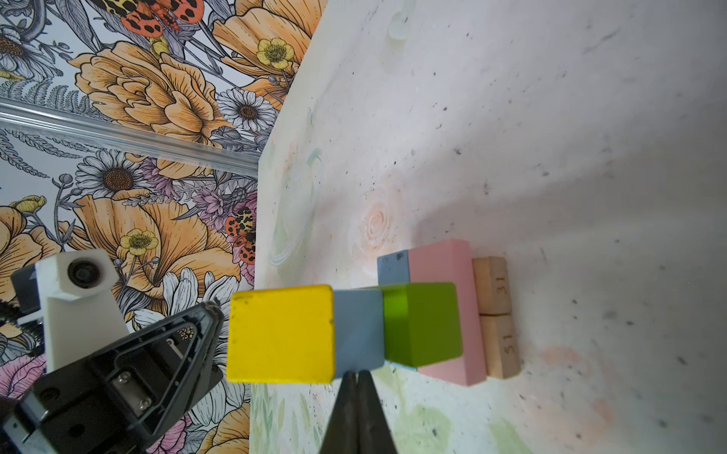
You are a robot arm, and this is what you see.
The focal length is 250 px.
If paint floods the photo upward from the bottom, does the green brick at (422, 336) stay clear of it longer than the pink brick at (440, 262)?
no

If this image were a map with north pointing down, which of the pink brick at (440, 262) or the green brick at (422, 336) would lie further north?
the green brick

